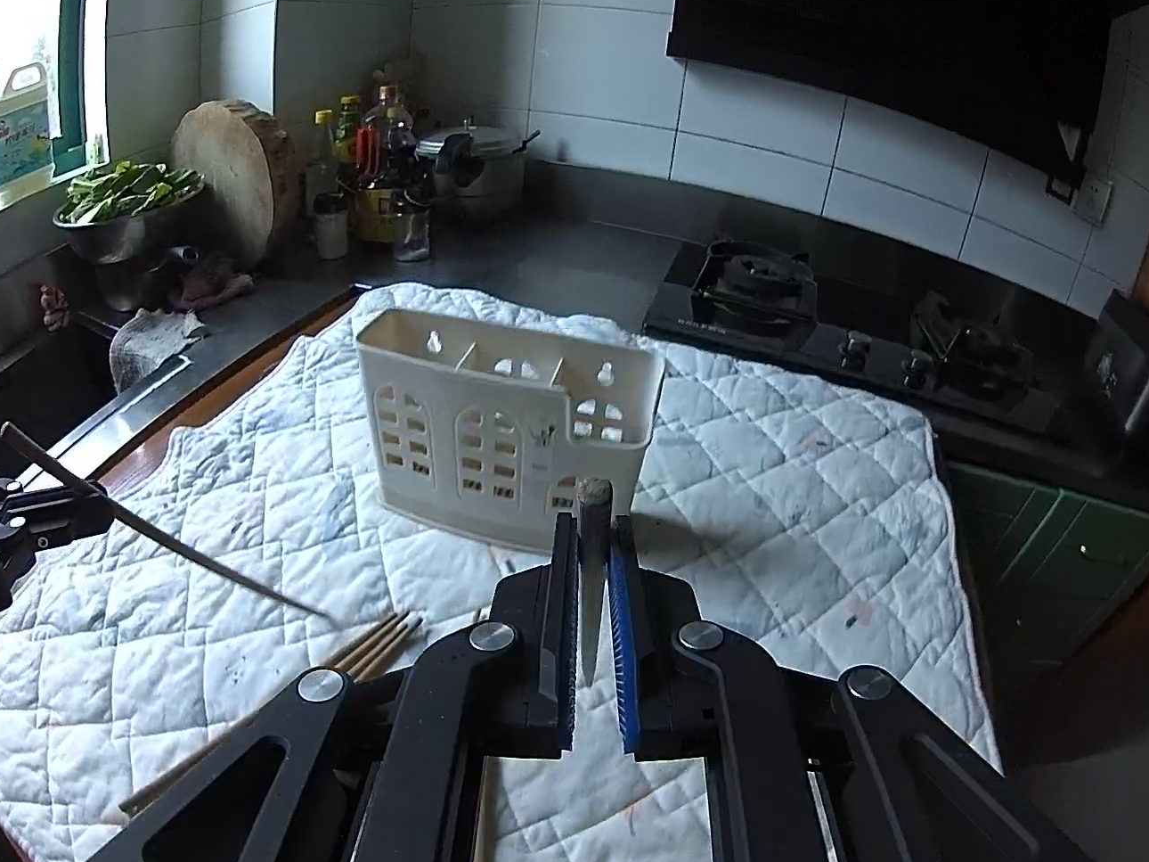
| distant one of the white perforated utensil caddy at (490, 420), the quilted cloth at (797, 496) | quilted cloth |
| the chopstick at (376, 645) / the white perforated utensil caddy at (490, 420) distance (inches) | 6 |
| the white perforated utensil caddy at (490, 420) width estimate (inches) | 7 |
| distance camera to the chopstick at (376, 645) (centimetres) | 30 |
